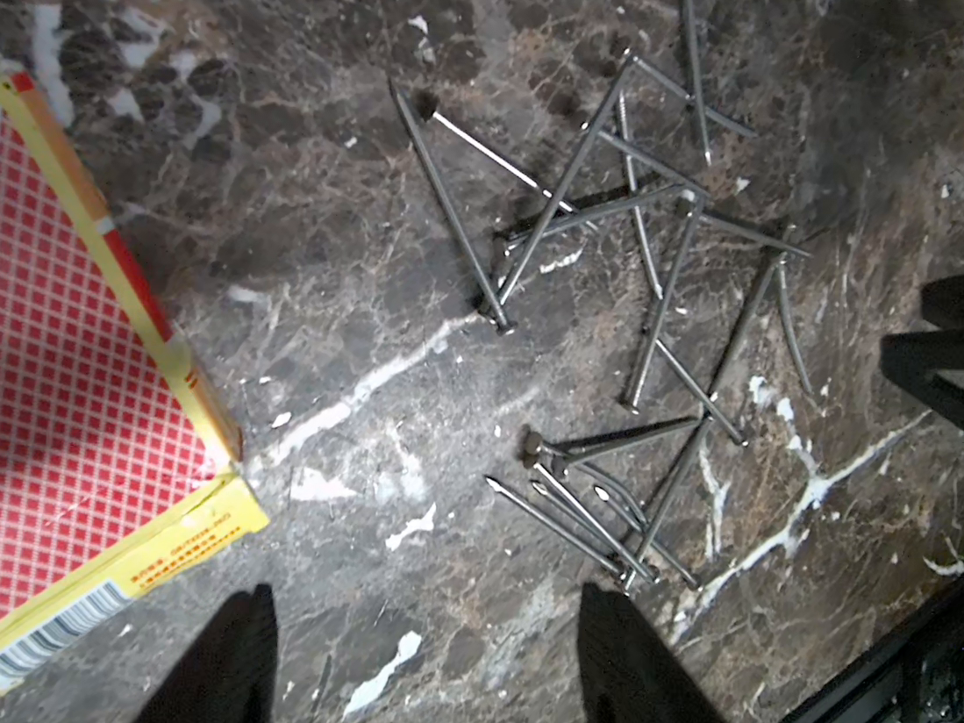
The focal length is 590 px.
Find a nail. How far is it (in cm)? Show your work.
Pixel: (407, 113)
Edges: (388, 76), (507, 332)
Apparent span = √((507 - 388)² + (332 - 76)²) = 282 px
Physical span ≈ 7.5 cm
Distance from the camera = focal length · physical span / apparent span = 590 · 7.5 / 282 = 15.7 cm
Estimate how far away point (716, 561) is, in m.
0.253
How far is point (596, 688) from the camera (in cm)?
8.9
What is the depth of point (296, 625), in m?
0.170
